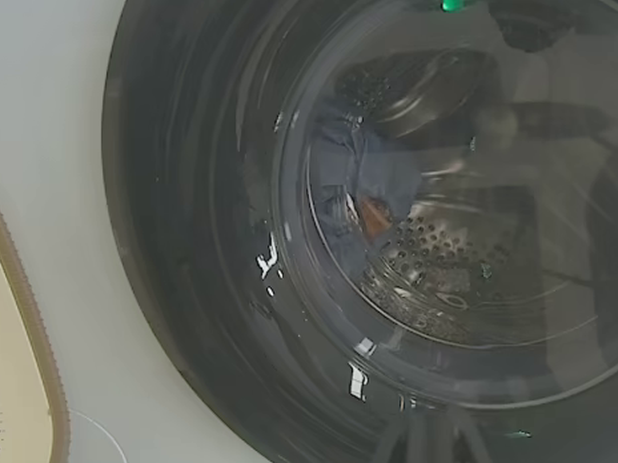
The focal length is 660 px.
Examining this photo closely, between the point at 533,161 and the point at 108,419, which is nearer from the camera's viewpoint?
the point at 533,161

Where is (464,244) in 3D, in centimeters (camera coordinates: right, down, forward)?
(10.9, 0.8, 45.2)

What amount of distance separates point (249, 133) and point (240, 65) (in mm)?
39

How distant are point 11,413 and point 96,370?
6.1cm

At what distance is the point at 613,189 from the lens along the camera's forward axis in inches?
15.68

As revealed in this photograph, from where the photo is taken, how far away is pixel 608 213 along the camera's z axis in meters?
0.404

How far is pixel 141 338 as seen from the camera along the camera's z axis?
1.603 ft

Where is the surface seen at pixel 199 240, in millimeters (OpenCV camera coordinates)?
(-63, 6, 410)

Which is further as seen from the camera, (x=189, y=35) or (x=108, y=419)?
(x=108, y=419)

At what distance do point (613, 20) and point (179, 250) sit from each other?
283 mm

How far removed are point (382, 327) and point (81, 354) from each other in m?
0.220

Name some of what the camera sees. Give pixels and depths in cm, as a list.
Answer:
- door (197, 241): 41.0 cm

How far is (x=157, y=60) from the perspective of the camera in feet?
1.269

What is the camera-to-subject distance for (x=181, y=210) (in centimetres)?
40.6

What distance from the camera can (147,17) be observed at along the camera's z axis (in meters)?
0.380

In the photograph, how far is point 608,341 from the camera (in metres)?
0.407

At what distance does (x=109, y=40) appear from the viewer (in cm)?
41.8
